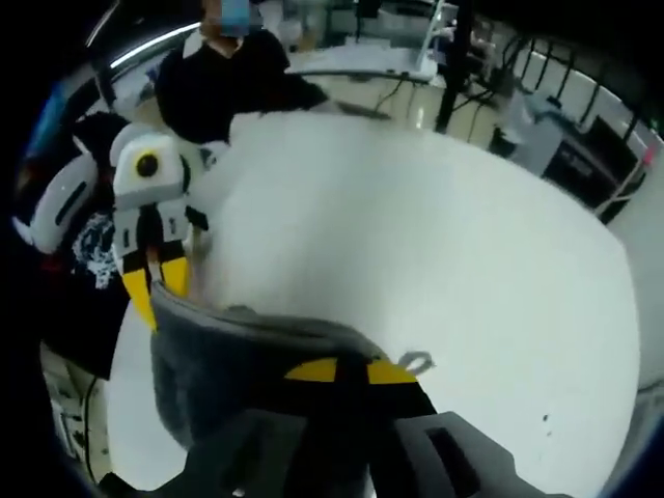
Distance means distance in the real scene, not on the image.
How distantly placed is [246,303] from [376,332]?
0.136 m

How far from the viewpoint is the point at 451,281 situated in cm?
22.6

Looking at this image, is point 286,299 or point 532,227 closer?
point 286,299

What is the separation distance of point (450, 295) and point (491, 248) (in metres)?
0.100

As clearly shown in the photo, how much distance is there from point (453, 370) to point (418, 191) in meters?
0.235

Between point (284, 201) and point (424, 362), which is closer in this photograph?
point (424, 362)

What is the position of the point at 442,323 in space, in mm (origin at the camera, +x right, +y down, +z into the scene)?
(99, 66, 205)

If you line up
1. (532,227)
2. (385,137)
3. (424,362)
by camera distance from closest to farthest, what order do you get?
(424,362) → (532,227) → (385,137)

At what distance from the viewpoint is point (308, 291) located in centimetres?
22.1

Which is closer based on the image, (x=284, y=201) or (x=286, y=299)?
(x=286, y=299)

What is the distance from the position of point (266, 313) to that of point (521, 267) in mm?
328

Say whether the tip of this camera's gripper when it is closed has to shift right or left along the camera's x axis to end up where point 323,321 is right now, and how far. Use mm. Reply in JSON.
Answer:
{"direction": "left", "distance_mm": 32}

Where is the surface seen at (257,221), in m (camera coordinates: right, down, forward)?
(-0.113, -0.048, 0.263)

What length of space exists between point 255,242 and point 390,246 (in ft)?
0.522

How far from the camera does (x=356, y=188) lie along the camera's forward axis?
0.949ft

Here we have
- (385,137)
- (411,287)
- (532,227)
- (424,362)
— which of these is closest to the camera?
(424,362)

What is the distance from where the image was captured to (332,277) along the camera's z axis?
0.228 m

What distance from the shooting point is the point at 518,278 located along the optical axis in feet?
0.746

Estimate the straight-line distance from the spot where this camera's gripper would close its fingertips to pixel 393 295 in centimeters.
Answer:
10.1

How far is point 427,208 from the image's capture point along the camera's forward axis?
0.905 ft

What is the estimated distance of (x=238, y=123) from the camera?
1.441ft

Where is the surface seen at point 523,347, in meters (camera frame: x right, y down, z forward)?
(0.213, 0.106, 0.185)

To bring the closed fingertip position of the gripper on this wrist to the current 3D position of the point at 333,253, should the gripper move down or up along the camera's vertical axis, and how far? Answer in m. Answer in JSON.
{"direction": "up", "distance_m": 0.061}

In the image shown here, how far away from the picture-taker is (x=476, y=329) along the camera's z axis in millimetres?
200

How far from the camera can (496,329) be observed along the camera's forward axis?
198 millimetres

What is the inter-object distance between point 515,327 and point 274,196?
1.164 feet

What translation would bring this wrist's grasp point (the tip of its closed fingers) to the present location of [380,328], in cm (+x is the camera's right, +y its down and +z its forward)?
(2.1, 1.1, 7.6)
